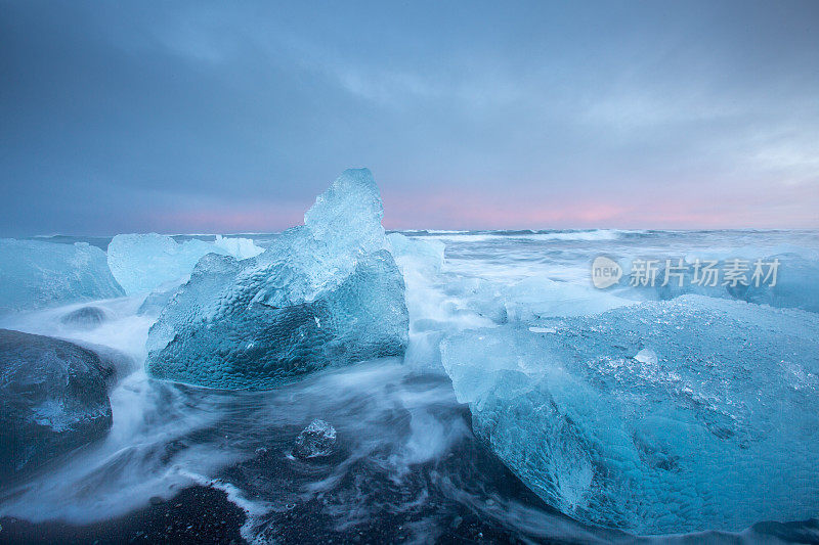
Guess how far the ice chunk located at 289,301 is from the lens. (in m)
1.55 m.
